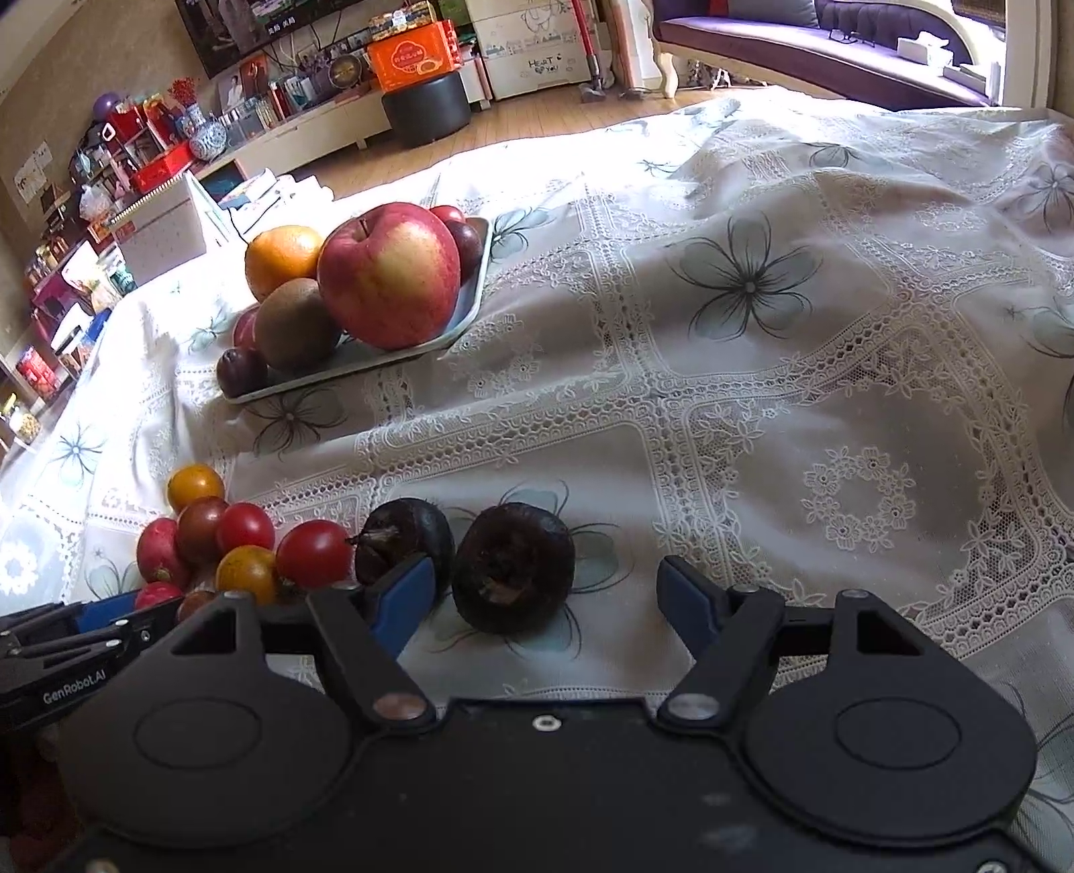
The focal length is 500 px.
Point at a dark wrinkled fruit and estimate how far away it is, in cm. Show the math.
Pixel: (514, 568)
Opposite edges: (501, 635), (525, 503)
Size in pixels = √((525 − 501)² + (635 − 503)²) = 134 px
Real size ≈ 4.5 cm
Depth = focal length × real size ÷ size in pixels = 500 × 4.5 ÷ 134 = 16.8 cm
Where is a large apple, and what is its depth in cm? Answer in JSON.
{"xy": [390, 276], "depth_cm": 21.4}
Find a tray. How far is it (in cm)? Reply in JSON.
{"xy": [464, 316], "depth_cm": 25.6}
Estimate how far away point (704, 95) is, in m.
1.767
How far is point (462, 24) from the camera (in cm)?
191.4
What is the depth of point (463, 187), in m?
0.396
